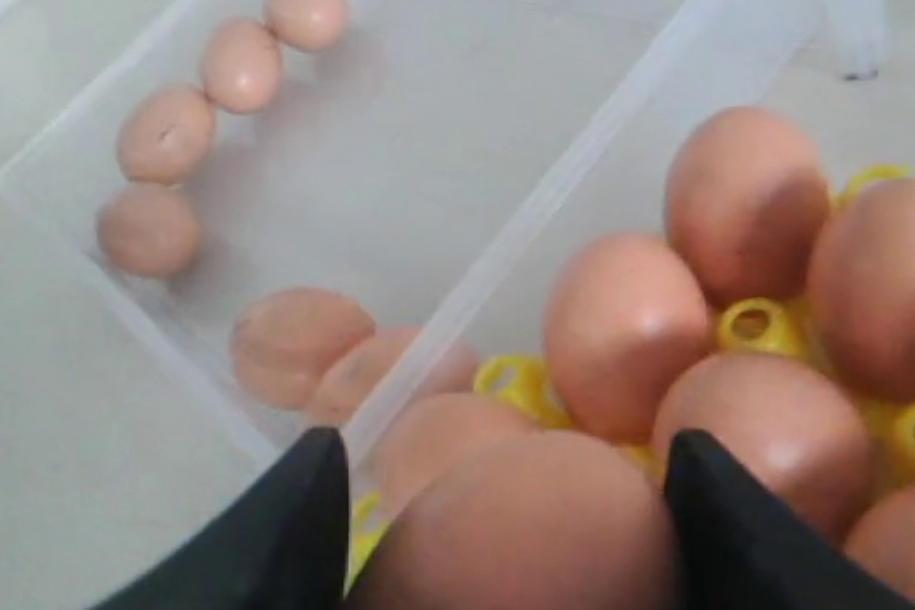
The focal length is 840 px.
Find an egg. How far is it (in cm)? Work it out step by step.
Position in the image: (629, 323)
Endpoints: (567, 410), (674, 254)
Apparent size = √((674 - 567)² + (410 - 254)²) = 189 px
Actual size ≈ 4.6 cm
Depth = focal length × actual size / apparent size = 840 × 4.6 / 189 = 20.4 cm
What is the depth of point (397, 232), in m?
0.364
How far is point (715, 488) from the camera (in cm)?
9.8
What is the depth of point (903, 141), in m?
0.280
